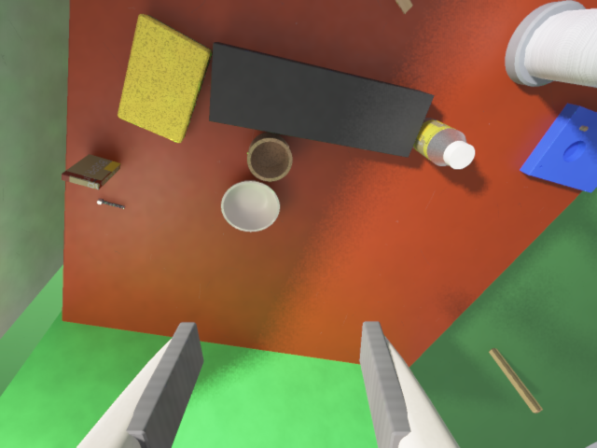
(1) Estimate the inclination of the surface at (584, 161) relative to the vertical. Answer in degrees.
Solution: 90
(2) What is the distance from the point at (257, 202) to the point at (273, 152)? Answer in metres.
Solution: 0.080
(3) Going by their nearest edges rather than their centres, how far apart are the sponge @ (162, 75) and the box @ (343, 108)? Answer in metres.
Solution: 0.005
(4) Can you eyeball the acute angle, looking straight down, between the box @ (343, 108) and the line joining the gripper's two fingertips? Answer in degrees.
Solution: 14
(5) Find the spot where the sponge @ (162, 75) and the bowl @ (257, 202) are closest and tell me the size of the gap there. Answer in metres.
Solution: 0.082
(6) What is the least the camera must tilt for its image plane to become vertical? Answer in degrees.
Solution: 56
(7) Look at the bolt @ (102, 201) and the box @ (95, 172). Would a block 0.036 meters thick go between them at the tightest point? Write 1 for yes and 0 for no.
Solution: 1
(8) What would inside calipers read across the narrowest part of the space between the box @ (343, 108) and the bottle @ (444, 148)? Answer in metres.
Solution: 0.009
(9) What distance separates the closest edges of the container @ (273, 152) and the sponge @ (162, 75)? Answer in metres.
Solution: 0.078
